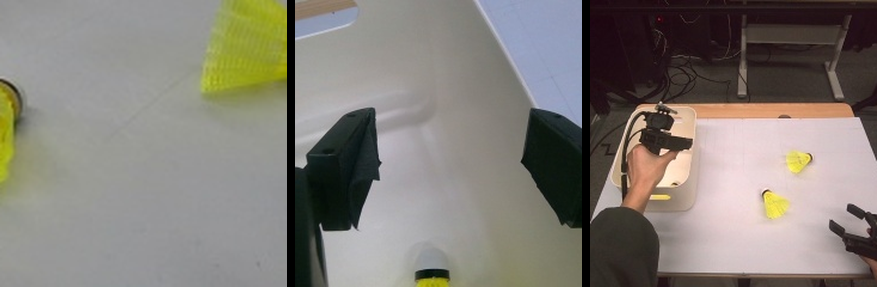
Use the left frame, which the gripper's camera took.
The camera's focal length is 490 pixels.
The distance from the camera to the surface at (100, 245) is 19.2 cm.
Between the surface at (86, 245) and the surface at (3, 59), the greater distance from the camera belongs to the surface at (3, 59).
The surface at (197, 148) and the surface at (111, 211) are 5.9 cm apart.
Depth comparison of the surface at (251, 57) and the surface at (111, 211): the farther is the surface at (251, 57).
